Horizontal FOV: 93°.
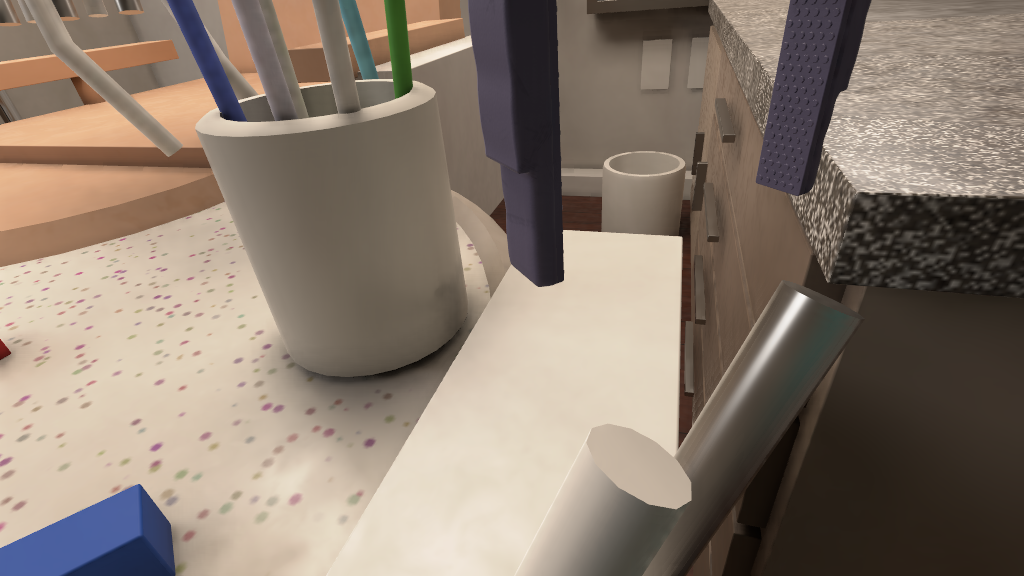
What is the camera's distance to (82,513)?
29.2 centimetres

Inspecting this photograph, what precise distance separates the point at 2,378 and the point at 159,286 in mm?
176

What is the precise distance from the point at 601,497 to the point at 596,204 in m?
2.706

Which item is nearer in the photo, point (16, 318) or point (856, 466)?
point (856, 466)

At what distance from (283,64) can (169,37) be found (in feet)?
12.322

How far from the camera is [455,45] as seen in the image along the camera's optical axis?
49.02 inches

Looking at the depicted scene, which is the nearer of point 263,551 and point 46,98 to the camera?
point 263,551

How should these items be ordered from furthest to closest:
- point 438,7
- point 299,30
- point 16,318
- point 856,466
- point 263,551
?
1. point 299,30
2. point 438,7
3. point 16,318
4. point 856,466
5. point 263,551

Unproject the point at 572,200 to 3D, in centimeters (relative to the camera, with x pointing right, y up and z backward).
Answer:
(34.4, 49.8, -277.7)

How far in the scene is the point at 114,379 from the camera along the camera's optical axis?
0.471 meters

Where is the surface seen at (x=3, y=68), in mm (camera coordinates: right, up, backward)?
(-1342, 579, -1288)

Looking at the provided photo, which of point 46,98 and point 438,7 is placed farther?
point 46,98

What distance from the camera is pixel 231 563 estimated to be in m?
0.305

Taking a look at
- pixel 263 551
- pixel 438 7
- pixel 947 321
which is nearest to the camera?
pixel 263 551

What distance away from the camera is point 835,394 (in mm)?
398

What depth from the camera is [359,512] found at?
329 mm

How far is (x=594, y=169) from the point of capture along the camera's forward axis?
2.834m

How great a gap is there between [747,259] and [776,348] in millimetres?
583

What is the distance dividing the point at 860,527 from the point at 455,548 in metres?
0.438

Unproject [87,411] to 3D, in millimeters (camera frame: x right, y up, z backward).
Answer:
(-379, -110, -435)

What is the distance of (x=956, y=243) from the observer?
0.269 metres

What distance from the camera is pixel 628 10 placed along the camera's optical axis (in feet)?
7.413

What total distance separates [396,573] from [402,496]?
4.2 cm
